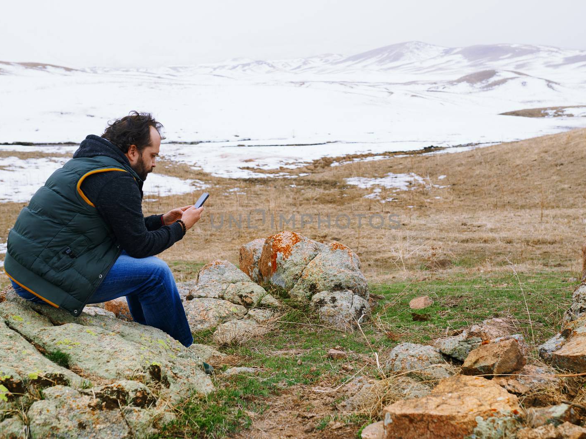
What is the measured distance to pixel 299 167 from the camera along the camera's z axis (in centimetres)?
3008

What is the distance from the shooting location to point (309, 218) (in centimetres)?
1743

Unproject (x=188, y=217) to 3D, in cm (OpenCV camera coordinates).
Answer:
(-100, -2, 424)

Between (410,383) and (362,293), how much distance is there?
10.7 ft

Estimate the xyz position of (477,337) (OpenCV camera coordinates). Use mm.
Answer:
(1777, 1139, 4175)

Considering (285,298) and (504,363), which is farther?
(285,298)

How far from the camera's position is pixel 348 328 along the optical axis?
234 inches

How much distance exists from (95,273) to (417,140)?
3989cm

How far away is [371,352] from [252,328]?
1.67 metres

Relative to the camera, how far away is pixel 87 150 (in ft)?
11.9

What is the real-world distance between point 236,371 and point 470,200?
1799 cm

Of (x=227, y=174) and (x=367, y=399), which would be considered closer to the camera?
(x=367, y=399)

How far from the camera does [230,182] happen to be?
25646 mm

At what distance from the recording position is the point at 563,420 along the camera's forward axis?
2466 millimetres

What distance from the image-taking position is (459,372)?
3802mm

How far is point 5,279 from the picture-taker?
1125cm

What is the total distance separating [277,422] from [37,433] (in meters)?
1.60

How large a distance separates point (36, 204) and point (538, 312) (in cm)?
608

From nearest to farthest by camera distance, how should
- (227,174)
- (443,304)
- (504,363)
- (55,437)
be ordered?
(55,437) → (504,363) → (443,304) → (227,174)

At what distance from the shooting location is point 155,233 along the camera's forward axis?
12.5ft

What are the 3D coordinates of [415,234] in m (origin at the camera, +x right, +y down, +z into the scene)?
(4.04, 0.49, 14.35)

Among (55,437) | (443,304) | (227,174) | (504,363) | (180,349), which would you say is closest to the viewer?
(55,437)

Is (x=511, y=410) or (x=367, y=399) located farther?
(x=367, y=399)
